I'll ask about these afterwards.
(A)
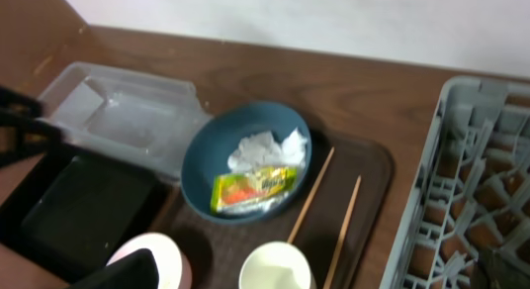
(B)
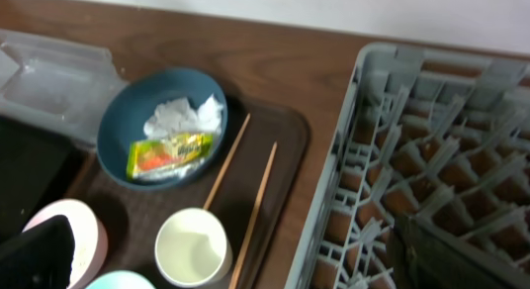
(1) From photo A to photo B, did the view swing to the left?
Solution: no
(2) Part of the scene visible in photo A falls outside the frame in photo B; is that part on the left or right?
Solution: left
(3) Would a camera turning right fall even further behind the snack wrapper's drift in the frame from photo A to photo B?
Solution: yes
